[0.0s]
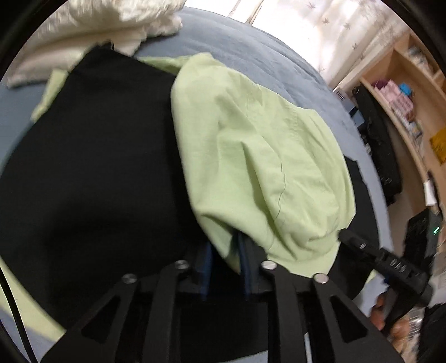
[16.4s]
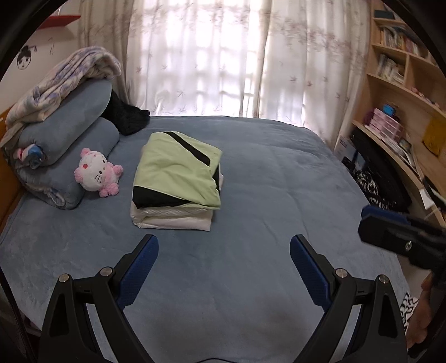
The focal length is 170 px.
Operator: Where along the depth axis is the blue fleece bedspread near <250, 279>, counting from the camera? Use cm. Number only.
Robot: 43.8
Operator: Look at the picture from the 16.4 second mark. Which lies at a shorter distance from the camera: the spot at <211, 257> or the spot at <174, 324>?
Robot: spot at <174, 324>
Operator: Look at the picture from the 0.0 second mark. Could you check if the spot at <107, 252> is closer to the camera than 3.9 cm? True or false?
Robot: false
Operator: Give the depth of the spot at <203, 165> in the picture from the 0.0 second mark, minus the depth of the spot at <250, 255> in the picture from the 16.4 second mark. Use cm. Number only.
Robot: -40.0
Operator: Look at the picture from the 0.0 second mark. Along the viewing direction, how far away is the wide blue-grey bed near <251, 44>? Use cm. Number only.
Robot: 39.7
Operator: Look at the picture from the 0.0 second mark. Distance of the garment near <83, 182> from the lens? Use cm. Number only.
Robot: 7.9
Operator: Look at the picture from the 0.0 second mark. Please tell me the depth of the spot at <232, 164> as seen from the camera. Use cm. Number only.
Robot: 11.4
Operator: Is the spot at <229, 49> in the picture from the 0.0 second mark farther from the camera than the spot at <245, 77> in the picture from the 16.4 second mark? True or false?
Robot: false
